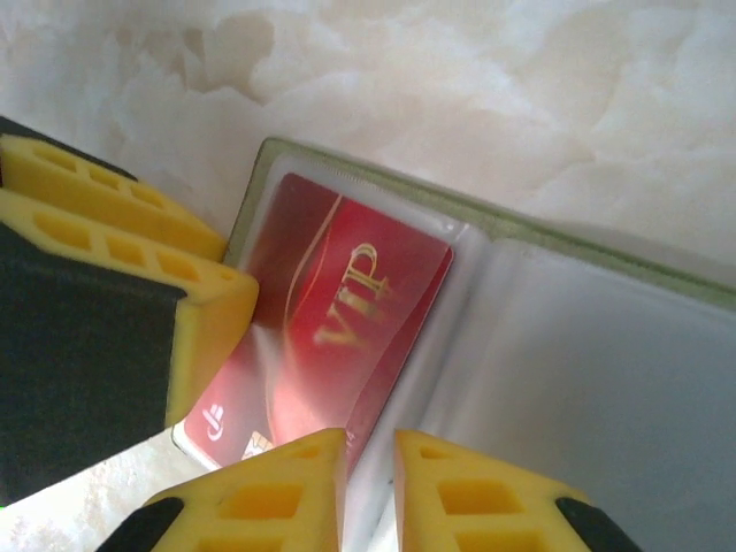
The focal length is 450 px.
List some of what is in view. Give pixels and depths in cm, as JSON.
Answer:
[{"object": "open card holder", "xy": [598, 380], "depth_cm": 9.7}, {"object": "red card", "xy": [334, 311], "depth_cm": 12.1}]

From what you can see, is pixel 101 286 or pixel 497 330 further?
pixel 497 330

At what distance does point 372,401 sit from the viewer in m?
0.115

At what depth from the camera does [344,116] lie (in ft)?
0.414

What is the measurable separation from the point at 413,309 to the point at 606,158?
5.5 centimetres

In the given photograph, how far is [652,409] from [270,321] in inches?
3.79

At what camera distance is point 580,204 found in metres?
0.100

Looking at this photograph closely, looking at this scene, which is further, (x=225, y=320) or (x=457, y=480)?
(x=225, y=320)

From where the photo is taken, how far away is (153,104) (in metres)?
0.160

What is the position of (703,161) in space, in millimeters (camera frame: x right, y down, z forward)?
(68, -24, 90)

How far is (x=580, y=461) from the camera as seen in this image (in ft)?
0.321

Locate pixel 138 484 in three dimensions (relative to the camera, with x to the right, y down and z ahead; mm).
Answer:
(-83, 74, 162)

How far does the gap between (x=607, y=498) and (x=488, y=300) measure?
49 mm

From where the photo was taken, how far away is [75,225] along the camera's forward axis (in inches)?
3.56

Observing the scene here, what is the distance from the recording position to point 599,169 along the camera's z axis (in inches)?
3.88

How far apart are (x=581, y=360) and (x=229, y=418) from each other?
102mm

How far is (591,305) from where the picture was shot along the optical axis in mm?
98
